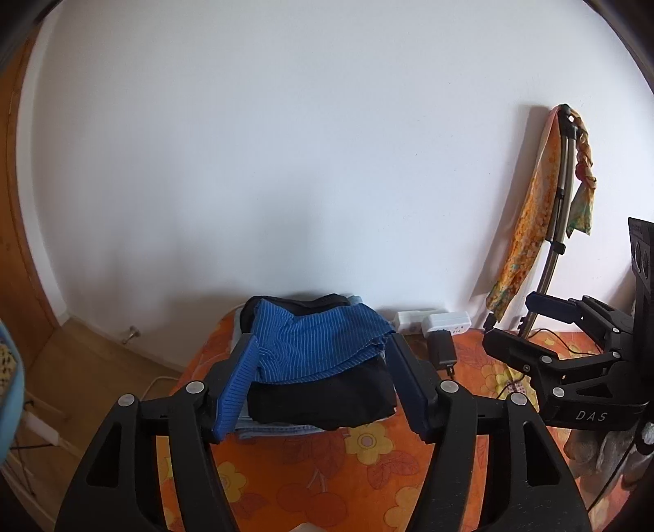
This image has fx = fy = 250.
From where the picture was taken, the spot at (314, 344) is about 33 centimetres away.
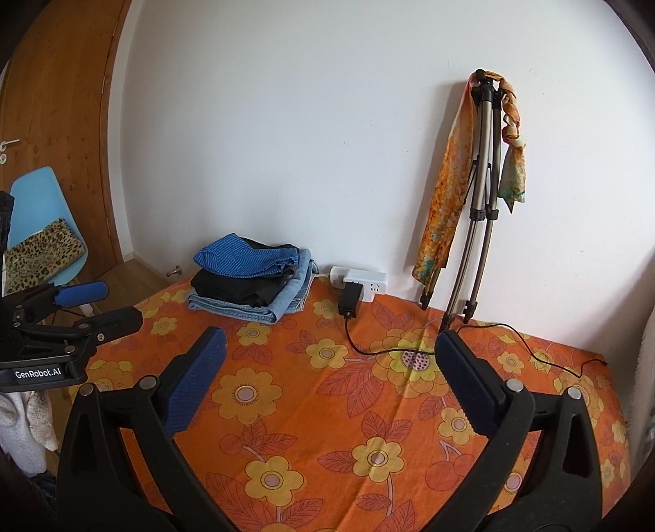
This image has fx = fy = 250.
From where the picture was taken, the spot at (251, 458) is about 23 centimetres away.
